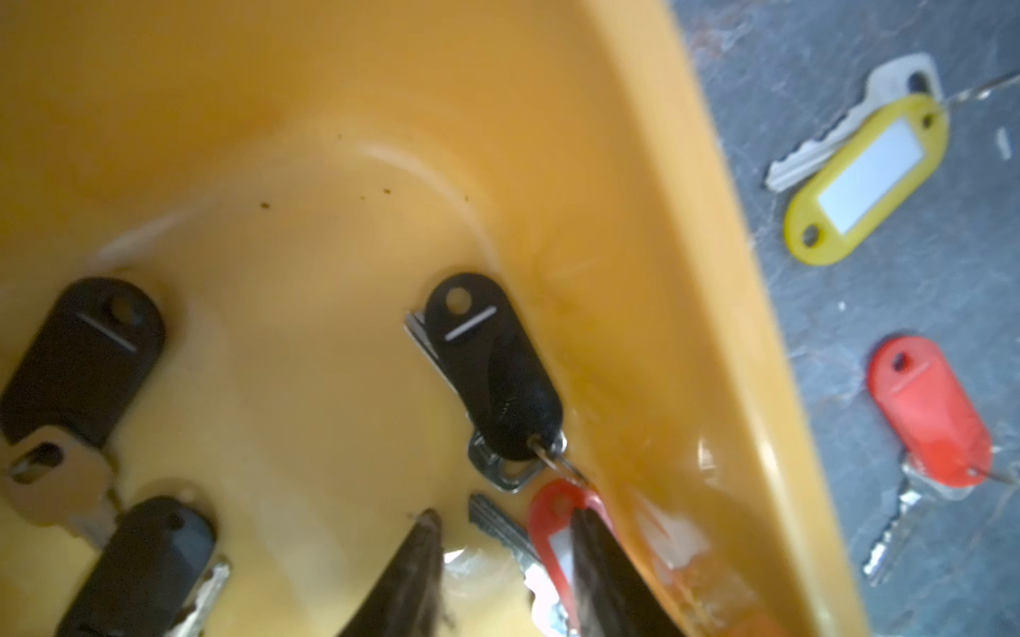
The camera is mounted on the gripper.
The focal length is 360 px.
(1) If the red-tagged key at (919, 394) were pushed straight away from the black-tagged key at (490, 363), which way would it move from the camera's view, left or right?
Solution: right
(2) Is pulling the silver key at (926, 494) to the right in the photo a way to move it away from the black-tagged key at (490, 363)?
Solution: yes
